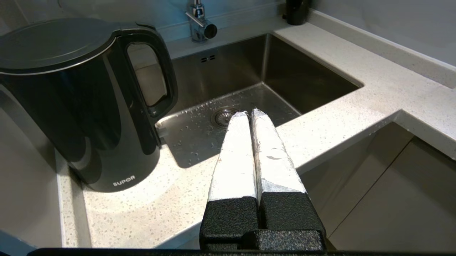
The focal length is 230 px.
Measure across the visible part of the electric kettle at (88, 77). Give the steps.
Physical size ≈ 25.0 cm
Edge pixels: (88, 18), (88, 186)
Size in the image = 186 - 18 = 168 px
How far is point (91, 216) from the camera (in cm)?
35.1
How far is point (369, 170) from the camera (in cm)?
68.6
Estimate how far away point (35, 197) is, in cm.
26.8
